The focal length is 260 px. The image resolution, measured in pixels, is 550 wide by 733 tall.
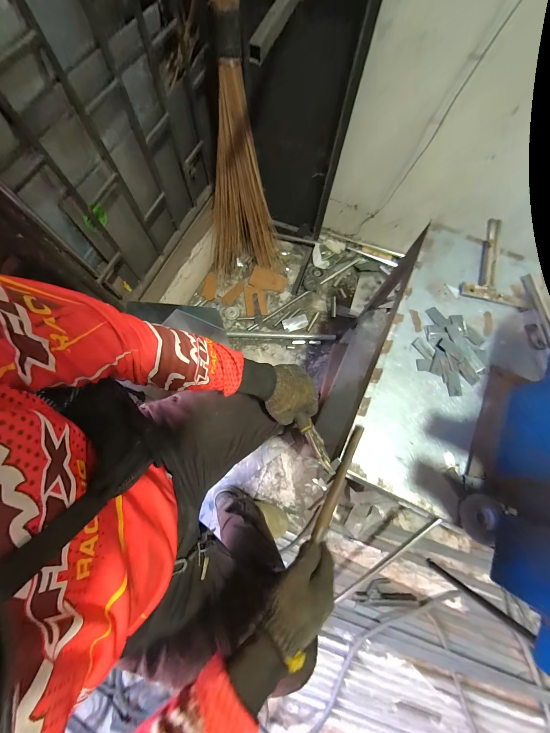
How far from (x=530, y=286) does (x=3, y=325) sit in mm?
855

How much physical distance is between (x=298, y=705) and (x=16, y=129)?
1.503 metres

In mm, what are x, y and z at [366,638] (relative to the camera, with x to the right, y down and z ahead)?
(279, 829, 790)

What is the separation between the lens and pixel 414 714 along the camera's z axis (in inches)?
29.00

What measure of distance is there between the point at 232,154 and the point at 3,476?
0.991 m

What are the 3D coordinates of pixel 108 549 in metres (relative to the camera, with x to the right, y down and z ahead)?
(-0.154, 0.169, 0.240)

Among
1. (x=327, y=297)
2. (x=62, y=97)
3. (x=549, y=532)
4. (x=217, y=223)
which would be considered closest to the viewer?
(x=549, y=532)

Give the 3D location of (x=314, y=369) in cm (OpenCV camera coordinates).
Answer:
(15.9, 1.3, 103.6)

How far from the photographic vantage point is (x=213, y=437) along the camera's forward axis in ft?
1.642

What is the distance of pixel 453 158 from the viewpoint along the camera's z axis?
0.802 meters

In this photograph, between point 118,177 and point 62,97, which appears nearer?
point 62,97

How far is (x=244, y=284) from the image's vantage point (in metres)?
1.108

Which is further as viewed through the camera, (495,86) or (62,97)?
(495,86)

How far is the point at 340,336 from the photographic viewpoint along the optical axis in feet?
3.464

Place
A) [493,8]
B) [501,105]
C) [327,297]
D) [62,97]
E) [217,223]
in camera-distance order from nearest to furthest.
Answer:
[62,97] < [493,8] < [501,105] < [217,223] < [327,297]

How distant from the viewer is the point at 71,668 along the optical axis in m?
0.198

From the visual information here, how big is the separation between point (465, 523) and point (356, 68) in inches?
42.44

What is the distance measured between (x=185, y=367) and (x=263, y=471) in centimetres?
69.0

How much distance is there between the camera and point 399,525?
900mm

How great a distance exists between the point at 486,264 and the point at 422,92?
58.4cm

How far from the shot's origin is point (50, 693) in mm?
177

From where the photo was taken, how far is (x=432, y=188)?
2.963 feet

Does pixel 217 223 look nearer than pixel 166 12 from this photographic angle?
No
